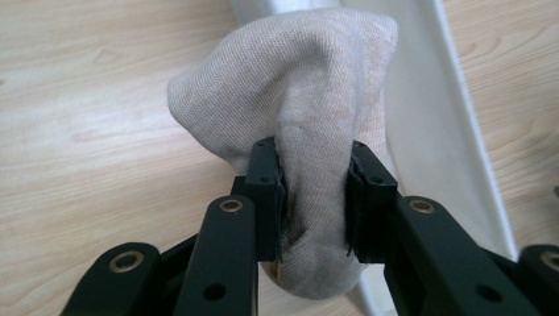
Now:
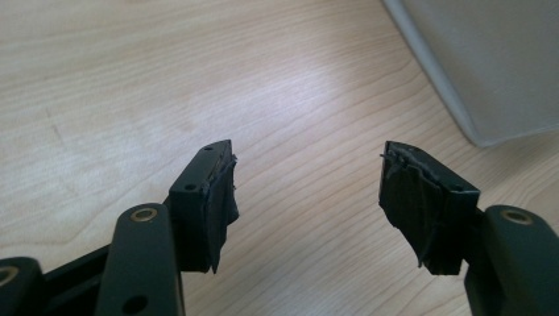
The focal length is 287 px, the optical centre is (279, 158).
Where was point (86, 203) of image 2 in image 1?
[24, 281]
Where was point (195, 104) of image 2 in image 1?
[109, 220]
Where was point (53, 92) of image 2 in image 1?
[11, 205]
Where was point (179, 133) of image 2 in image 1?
[94, 239]
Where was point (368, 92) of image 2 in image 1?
hidden
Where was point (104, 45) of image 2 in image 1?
[50, 172]
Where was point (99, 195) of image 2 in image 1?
[33, 276]
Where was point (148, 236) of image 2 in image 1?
on the gripper
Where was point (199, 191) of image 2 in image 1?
on the gripper
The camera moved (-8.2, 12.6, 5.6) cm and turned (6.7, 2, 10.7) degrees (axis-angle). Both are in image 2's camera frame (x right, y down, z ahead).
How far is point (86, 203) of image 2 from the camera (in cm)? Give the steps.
In image 1: (24, 281)
Lens distortion: small
Without the rotation = (24, 281) rotated by (-6.7, -2, -10.7) degrees = (20, 380)
Disparity in y = 380 - 203 = 177 px
Pixels from centre = 380 - 158 = 222 px
Depth = (focal length × move down - pixels from centre × move ahead) / disparity = (287 × 12.6 - 222 × 5.6) / 177 = (3616.2 - 1243.2) / 177 = 2373 / 177 = 13.4 cm
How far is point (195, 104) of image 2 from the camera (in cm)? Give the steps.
In image 1: (109, 220)
Lens distortion: small
Without the rotation = (109, 220) rotated by (-6.7, -2, -10.7) degrees = (107, 292)
Disparity in y = 292 - 104 = 188 px
Pixels from centre = 292 - 158 = 134 px
Depth = (focal length × move down - pixels from centre × move ahead) / disparity = (287 × 12.6 - 134 × 5.6) / 188 = (3616.2 - 750.4) / 188 = 2865.8 / 188 = 15.2 cm
